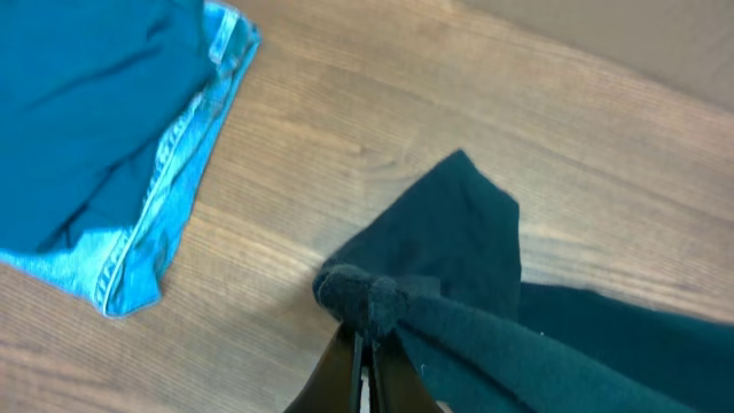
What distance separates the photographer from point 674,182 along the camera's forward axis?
1.374 feet

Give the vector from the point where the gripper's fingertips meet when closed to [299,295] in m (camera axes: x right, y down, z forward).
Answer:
(-0.060, 0.045, 0.237)

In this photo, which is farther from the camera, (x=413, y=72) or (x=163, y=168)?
(x=413, y=72)

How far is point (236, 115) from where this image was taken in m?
0.387

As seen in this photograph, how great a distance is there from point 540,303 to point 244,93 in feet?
1.193

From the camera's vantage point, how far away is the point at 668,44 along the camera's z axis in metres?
0.430

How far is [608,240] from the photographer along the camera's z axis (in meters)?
0.385

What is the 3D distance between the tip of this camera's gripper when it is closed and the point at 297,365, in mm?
246

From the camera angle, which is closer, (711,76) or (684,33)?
(684,33)

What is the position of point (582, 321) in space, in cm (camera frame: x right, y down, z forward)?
(19.3, 10.4, 33.4)

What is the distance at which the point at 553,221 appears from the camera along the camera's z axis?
38.5cm

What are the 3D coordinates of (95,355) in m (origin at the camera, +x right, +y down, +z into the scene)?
(-0.221, 0.120, 0.298)

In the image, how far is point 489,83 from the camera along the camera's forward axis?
0.439 meters

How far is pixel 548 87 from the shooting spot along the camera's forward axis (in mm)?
446

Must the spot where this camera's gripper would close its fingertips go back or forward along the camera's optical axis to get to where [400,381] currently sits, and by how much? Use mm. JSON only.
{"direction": "back", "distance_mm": 32}

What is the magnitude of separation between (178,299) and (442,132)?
0.306 m

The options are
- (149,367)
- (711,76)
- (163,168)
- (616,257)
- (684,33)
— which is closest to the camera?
(149,367)

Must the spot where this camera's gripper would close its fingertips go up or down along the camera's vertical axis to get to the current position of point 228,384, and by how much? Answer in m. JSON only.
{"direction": "down", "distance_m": 0.111}

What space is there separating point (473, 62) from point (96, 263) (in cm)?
43.3

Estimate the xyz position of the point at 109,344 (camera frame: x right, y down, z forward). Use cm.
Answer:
(-21.2, 11.3, 30.2)

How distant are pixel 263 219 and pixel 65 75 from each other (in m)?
0.193

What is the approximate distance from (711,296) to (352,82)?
1.431ft

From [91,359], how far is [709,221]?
61.8 centimetres

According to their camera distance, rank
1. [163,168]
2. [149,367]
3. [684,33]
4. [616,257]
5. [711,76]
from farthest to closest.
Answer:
[711,76]
[684,33]
[616,257]
[163,168]
[149,367]

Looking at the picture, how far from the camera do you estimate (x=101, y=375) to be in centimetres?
29.4

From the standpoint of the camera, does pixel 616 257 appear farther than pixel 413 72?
No

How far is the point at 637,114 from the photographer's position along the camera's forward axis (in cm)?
44.7
